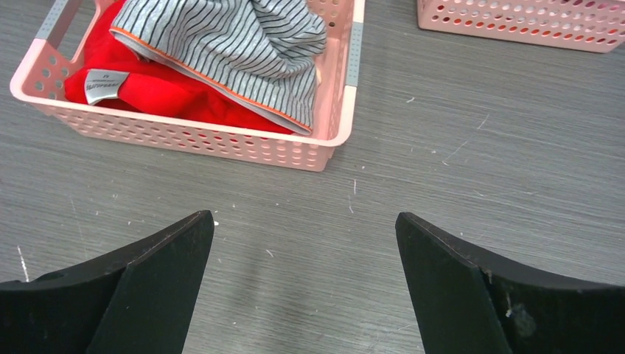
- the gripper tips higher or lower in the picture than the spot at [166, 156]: Lower.
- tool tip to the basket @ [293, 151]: 157 millimeters.
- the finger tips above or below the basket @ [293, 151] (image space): Below.
